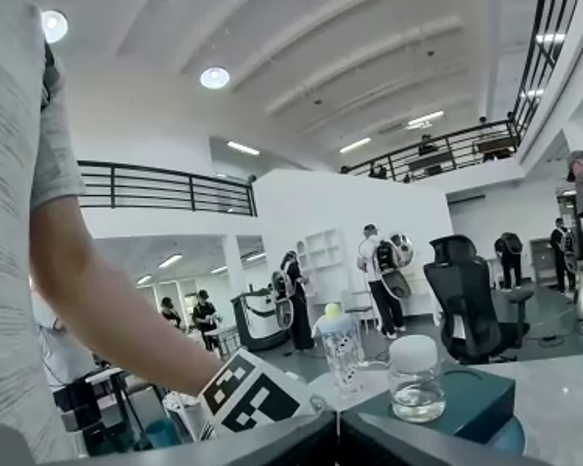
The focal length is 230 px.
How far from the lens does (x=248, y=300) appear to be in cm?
411.2

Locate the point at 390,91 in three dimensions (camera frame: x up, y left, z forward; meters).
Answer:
(4.052, -2.502, 5.986)

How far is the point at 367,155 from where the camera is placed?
26.132 feet

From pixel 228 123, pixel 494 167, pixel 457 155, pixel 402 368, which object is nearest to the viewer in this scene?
pixel 402 368

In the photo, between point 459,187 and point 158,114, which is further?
point 158,114

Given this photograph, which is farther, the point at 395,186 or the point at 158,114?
the point at 158,114

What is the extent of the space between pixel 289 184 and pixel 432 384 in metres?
5.164

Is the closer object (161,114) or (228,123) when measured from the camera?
(161,114)

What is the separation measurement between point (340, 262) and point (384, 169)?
2.969 metres

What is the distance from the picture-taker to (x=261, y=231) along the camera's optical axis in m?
5.683

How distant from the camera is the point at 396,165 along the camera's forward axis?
5563mm

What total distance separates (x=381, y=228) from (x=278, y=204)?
2.392 metres

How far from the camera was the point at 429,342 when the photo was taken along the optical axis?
0.243 meters

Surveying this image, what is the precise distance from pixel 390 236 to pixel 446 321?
259.1 centimetres

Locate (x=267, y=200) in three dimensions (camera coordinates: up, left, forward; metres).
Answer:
(0.757, 0.557, 5.622)

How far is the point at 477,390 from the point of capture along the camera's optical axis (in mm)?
223

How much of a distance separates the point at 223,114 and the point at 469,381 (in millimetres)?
7057

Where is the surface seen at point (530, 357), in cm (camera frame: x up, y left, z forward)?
(-98.8, -212.2, 122.0)

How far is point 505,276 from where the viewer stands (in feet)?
12.610

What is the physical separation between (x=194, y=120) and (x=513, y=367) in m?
6.578

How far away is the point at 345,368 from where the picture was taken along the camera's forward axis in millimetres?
483

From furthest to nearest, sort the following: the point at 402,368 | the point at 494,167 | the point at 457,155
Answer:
the point at 457,155 → the point at 494,167 → the point at 402,368

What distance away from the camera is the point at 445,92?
5701mm
